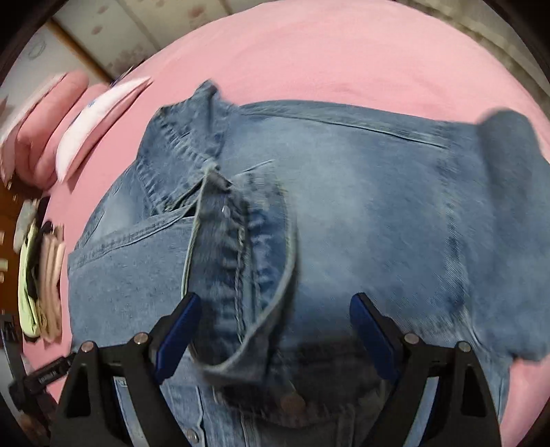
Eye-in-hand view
**Estimate how far the surface at <307, 166> lies from the surface at <454, 205> in the physical scene. Give it in m. Roughly is fine. Just the number.**
0.12

**Estimate how far the surface at <366, 115> lies from the surface at <138, 129> in the physical scene. Give it in m. Roughly is fine. Just the number.**
0.41

**Estimate how far the surface at <256, 90> lies from the surface at <442, 272> in the physical scene. Give it in m. Roughly is fine. Just the number.**
0.27

**What's the depth to the surface at <454, 205>? Give it in m. Roughly is fine. Just the number.**
0.11

**How far into the scene is the surface at <366, 115>, counting from the camera? Give it in m. Roughly is fine. Just the number.**
0.16

**Which of the surface at <442, 272> and the surface at <307, 166> is at the front, depth-wise?**
surface at <442, 272>

